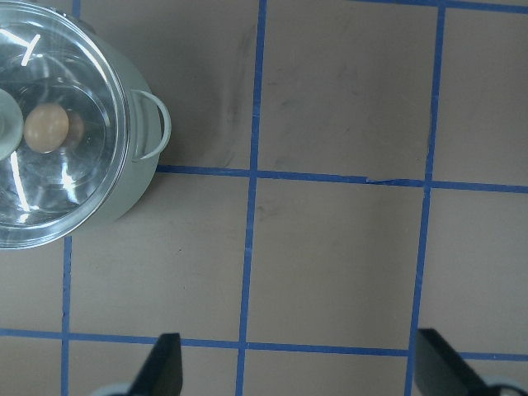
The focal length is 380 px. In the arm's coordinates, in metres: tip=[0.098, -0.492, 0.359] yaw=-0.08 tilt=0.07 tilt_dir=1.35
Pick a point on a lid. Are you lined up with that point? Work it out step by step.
Lid: at (64, 113)
Going straight down, the gripper lands at: (273, 235)
Offset right in the image ~ -0.241 m
Offset up in the image ~ 0.154 m
Image right, in the arm's axes = (cos(yaw), sin(yaw)) = (cos(-0.08), sin(-0.08)) = (0.997, -0.080)
Image up, in the arm's axes = (-sin(yaw), cos(yaw)) = (0.080, 0.997)
Move = offset right * image right + offset up * image up = -0.241 * (0.997, -0.080) + 0.154 * (0.080, 0.997) = (-0.228, 0.173) m
Goal = tip + move = (0.098, -0.492) + (-0.228, 0.173) = (-0.130, -0.319) m
Distance to move = sqrt((-0.228)**2 + 0.173**2) = 0.286 m
Lined up (within 0.02 m)? 0.286 >= 0.02, so no
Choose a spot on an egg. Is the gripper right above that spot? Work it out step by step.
Egg: at (46, 125)
Going straight down, the gripper lands at: (273, 235)
Offset right in the image ~ -0.256 m
Offset up in the image ~ 0.139 m
Image right, in the arm's axes = (cos(yaw), sin(yaw)) = (cos(-0.08), sin(-0.08)) = (0.997, -0.080)
Image up, in the arm's axes = (-sin(yaw), cos(yaw)) = (0.080, 0.997)
Move = offset right * image right + offset up * image up = -0.256 * (0.997, -0.080) + 0.139 * (0.080, 0.997) = (-0.244, 0.159) m
Goal = tip + move = (0.098, -0.492) + (-0.244, 0.159) = (-0.146, -0.333) m
Distance to move = sqrt((-0.244)**2 + 0.159**2) = 0.291 m
Lined up (within 0.02 m)? 0.291 >= 0.02, so no
